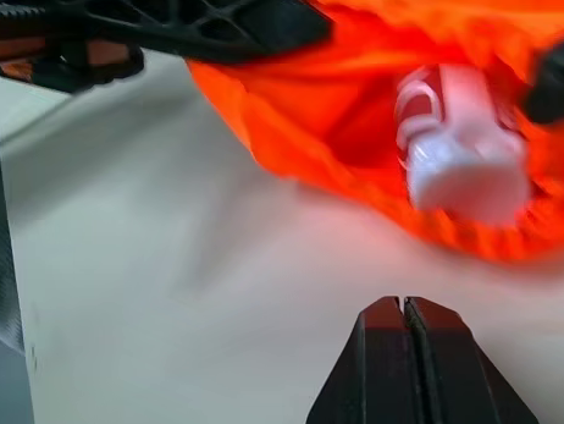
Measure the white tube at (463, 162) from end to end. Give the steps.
Physical size ≈ 3.9 cm
Endpoints: (450, 66), (471, 219)
Apparent size = sqrt((471 - 450)^2 + (219 - 66)^2) = 154 px
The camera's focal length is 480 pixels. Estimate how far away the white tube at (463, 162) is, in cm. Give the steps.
Depth = focal length * physical size / apparent size = 480 * 3.9 / 154 = 12.2 cm
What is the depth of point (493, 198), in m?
0.119
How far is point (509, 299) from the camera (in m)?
0.122
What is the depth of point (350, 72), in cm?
13.1
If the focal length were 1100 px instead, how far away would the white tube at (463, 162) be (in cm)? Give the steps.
Depth = focal length * physical size / apparent size = 1100 * 3.9 / 154 = 27.9 cm
